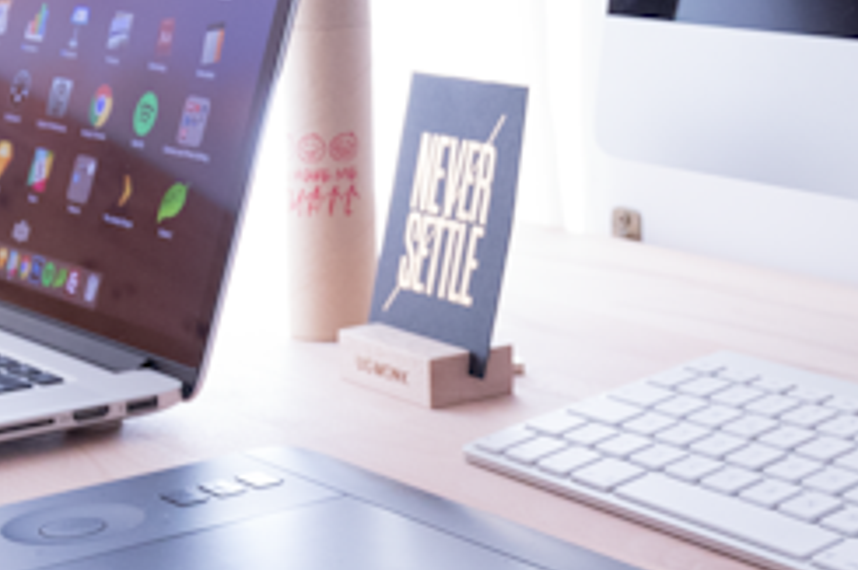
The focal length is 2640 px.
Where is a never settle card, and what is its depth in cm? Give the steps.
Location: (450, 215)
Endpoints: (436, 340), (467, 82)
Size in the image = sqrt((467 - 436)**2 + (340 - 82)**2) = 260 px
Physical size ~ 9.1 cm
Depth = focal length * physical size / size in the image = 2640 * 9.1 / 260 = 92.4 cm
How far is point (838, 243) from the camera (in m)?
1.15
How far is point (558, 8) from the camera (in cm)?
130.4
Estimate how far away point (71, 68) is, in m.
0.97
